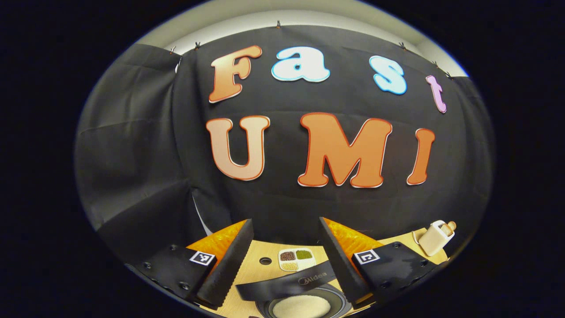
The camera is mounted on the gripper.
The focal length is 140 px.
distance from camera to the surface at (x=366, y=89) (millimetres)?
403 millimetres
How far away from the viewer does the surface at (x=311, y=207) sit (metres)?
0.553 metres
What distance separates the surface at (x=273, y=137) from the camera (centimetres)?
50.8 centimetres
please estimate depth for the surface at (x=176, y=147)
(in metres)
0.613 metres
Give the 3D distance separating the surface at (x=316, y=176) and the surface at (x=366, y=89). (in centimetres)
43.3 centimetres
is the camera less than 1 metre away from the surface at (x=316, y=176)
Yes
